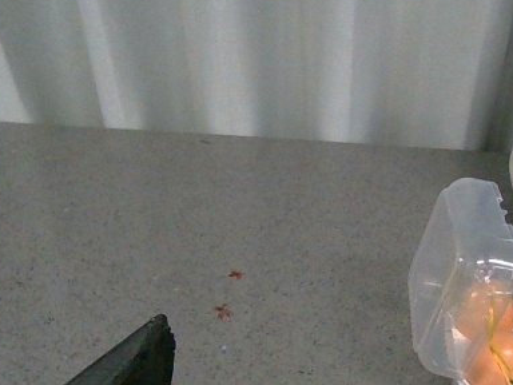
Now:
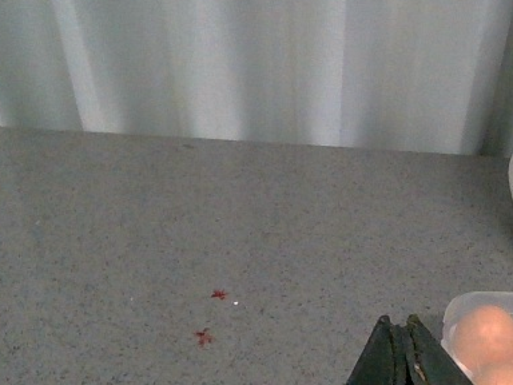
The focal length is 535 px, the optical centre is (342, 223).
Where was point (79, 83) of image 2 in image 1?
[102, 82]
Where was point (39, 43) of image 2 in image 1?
[65, 44]
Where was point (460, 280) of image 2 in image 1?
hidden
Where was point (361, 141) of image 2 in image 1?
[369, 137]
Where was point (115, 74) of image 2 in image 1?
[136, 73]
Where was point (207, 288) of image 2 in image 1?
[225, 268]
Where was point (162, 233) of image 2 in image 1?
[182, 219]
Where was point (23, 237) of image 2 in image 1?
[53, 222]
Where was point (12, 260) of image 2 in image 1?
[44, 242]
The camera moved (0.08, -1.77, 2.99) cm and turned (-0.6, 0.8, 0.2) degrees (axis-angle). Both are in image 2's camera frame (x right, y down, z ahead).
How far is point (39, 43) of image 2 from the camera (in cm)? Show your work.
Same point in image 1: (65, 44)
Lens distortion: small
Without the rotation = (65, 44) rotated by (0.6, -0.8, -0.2) degrees = (54, 37)
Shift in x = 54 - 39 = 15 px
Pixels from centre = 54 - 342 = -288 px
Depth = (focal length · move right - pixels from centre · move ahead) / shift = (535 · 0.08 - (-288) · 2.99) / 15 = (42.8 - (-861.12)) / 15 = 903.92 / 15 = 60.3 cm
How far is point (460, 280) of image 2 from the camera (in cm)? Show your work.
Same point in image 1: hidden, so can't triangulate
Depth ≈ 45.9 cm
